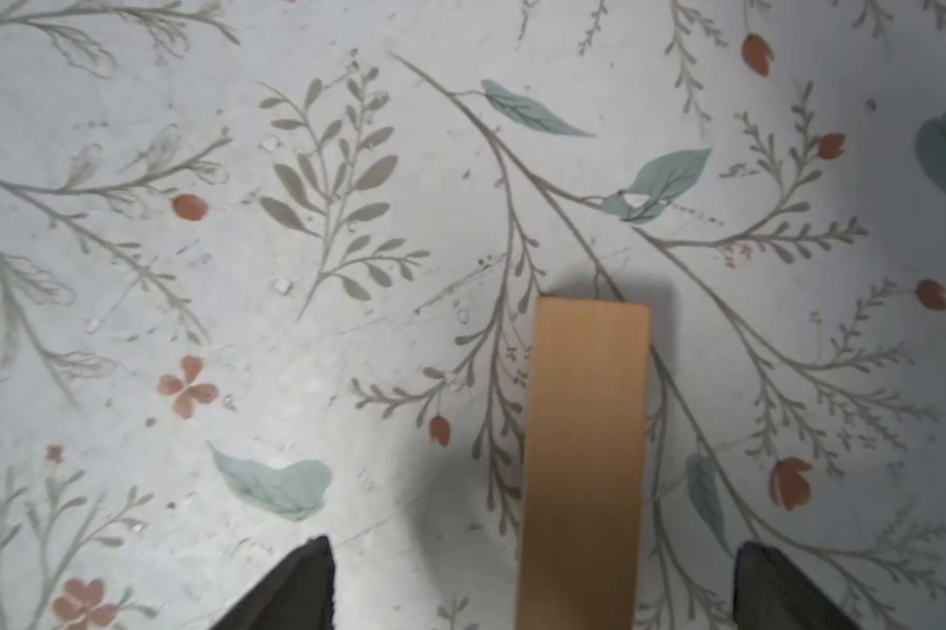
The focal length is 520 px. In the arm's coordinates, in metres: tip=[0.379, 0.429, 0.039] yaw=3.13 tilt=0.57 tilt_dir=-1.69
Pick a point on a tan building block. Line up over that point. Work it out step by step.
Tan building block: pixel (580, 491)
Where the gripper would land: (542, 556)
Offset right in the image ≈ 0.008 m
Offset up in the image ≈ 0.011 m
Image right, in the arm's axes = (cos(yaw), sin(yaw)) = (cos(3.13), sin(3.13)) = (-1.000, 0.012)
Image up, in the arm's axes = (-sin(yaw), cos(yaw)) = (-0.012, -1.000)
Move = offset right · image right + offset up · image up = 0.008 · (-1.000, 0.012) + 0.011 · (-0.012, -1.000) = (-0.008, -0.011) m
Target = tip + move = (0.379, 0.429) + (-0.008, -0.011) = (0.371, 0.418) m
Distance to move = √((-0.008)² + (-0.011)²) = 0.014 m
Already lined up (within 0.02 m)? 0.014 < 0.02, so yes
